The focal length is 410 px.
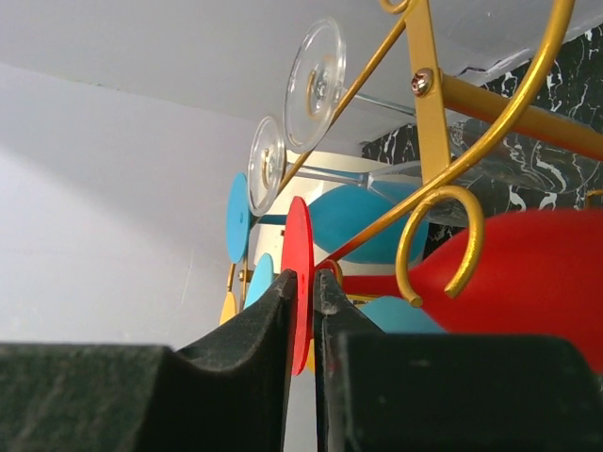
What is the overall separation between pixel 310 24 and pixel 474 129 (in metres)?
0.350

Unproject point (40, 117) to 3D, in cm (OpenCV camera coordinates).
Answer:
(-42.6, -17.8, 69.1)

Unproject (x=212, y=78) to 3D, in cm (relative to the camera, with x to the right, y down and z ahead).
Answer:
(-14.4, -24.0, 67.5)

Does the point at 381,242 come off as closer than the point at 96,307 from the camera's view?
Yes

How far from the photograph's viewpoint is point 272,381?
0.304ft

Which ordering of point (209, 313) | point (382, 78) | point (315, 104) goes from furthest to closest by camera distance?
point (209, 313) > point (382, 78) > point (315, 104)

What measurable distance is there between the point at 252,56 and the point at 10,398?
24.57 inches

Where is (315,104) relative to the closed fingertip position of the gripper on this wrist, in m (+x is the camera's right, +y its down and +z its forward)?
(0.007, -0.084, 0.070)

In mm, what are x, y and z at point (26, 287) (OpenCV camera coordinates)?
(-431, 97, 661)

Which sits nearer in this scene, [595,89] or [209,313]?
[595,89]

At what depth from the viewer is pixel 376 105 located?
69.5 centimetres

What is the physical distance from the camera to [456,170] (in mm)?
108

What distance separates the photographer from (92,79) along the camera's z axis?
0.711 m

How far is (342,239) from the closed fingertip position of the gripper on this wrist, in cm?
20.3

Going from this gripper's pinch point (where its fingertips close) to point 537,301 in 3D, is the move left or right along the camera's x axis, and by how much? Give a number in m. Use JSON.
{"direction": "right", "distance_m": 0.089}

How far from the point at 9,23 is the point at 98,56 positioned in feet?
0.356

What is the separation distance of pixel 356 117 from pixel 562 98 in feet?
1.186

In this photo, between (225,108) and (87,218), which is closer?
(87,218)

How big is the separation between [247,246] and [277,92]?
44.9 cm

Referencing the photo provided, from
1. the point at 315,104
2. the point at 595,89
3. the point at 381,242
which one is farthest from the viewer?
the point at 595,89

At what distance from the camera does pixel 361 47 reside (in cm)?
54.5

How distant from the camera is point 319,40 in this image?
0.208m

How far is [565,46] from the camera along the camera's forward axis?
44.6 centimetres

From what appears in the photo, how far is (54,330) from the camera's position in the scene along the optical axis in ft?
2.191

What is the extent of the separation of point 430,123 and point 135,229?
26.92 inches

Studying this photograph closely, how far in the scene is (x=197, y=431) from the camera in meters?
0.046

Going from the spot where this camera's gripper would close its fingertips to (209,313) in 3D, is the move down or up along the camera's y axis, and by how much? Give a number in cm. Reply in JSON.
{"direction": "down", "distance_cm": 14.0}
